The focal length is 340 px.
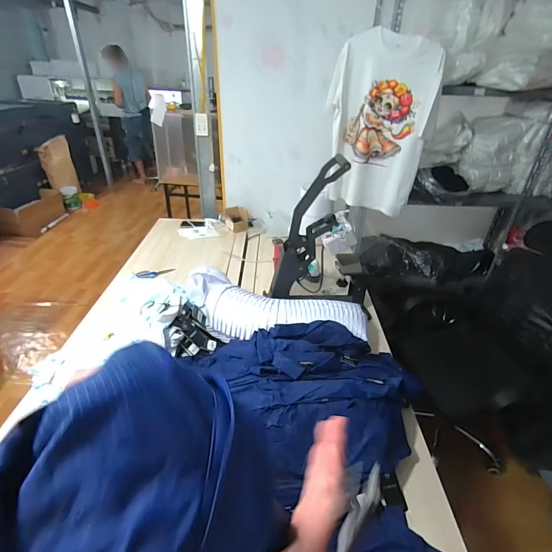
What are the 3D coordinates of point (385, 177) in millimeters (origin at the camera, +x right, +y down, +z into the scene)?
(522, -469, 1599)

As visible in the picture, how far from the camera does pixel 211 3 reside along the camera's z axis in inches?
61.60

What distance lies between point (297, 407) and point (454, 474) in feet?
4.222

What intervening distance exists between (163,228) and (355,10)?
1.504m

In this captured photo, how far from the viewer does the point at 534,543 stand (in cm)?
129.6

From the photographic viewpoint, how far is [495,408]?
155.5 centimetres

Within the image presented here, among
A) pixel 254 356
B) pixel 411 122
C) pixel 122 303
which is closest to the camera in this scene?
pixel 254 356

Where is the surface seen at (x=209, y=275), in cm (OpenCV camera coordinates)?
(-27.4, -0.3, 138.2)

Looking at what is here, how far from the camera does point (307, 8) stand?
63.02 inches

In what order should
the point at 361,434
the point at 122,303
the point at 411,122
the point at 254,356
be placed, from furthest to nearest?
the point at 411,122 > the point at 122,303 > the point at 254,356 > the point at 361,434

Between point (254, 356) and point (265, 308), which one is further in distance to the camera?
point (265, 308)

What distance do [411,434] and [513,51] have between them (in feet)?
5.363

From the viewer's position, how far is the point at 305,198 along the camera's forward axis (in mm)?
1172

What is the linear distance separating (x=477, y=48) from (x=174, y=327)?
1.651 m

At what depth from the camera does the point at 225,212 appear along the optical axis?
2084 millimetres

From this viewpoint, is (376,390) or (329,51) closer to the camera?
(376,390)

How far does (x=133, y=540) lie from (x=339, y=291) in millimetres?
1454

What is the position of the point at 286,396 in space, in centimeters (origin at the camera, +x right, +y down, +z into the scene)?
(2.7, 31.1, 86.3)

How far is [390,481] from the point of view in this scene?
32.37 inches

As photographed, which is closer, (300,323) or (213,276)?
(300,323)

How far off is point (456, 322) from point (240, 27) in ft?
6.809

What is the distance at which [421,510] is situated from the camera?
788mm

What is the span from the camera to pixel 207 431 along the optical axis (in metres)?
0.179
